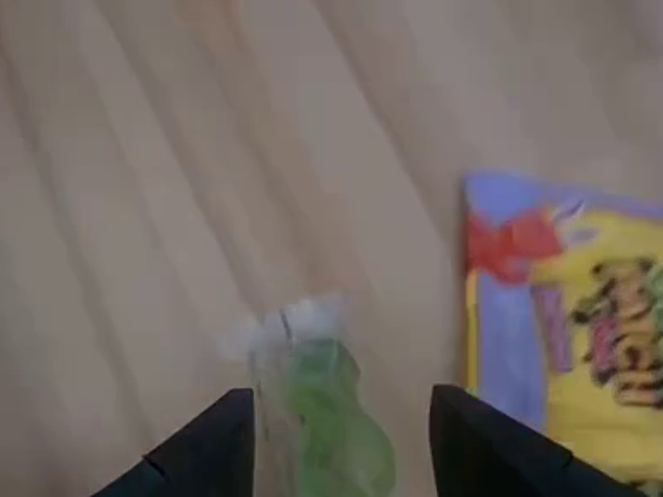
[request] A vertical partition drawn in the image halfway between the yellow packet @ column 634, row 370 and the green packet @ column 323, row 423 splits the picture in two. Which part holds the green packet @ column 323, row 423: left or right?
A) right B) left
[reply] B
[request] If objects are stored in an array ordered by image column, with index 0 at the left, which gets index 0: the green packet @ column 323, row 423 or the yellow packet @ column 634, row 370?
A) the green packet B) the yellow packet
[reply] A
